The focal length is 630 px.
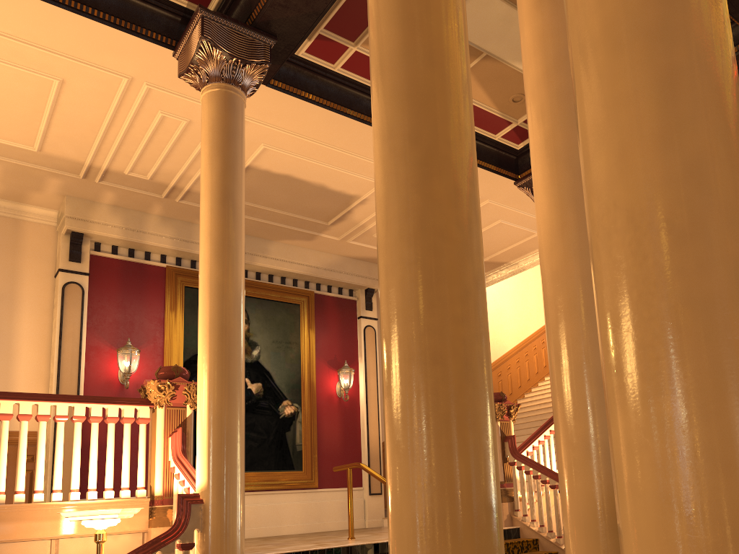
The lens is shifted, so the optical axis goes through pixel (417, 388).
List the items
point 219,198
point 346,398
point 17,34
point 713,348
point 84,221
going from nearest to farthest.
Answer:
point 713,348, point 219,198, point 17,34, point 84,221, point 346,398

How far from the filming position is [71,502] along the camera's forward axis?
16.7ft

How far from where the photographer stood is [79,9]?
4982mm

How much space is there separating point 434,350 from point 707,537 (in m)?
0.94

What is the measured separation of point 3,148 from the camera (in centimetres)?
740

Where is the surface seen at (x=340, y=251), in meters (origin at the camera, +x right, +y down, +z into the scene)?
(-1.41, -2.40, 10.98)

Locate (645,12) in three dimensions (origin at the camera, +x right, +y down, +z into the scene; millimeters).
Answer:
(464, -789, 1315)

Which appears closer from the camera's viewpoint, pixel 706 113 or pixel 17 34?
pixel 706 113

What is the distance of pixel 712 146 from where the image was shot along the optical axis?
4.10ft

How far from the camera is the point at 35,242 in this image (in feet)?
28.8

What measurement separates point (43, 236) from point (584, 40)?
9.45m

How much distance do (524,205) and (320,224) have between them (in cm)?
319

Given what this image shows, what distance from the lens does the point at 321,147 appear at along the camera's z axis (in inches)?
306

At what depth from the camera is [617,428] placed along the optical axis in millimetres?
1295

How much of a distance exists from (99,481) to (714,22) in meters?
8.97

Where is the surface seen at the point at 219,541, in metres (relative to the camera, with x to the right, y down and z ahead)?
(-1.41, 1.10, 4.50)

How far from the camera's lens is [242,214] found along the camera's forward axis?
5100mm

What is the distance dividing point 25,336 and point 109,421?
165 inches

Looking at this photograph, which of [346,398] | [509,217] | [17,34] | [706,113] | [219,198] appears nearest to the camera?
[706,113]

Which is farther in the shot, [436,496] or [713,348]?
[436,496]

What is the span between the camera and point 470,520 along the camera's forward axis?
5.80ft

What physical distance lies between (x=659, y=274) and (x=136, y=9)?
5.72 metres

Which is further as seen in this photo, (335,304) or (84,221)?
(335,304)
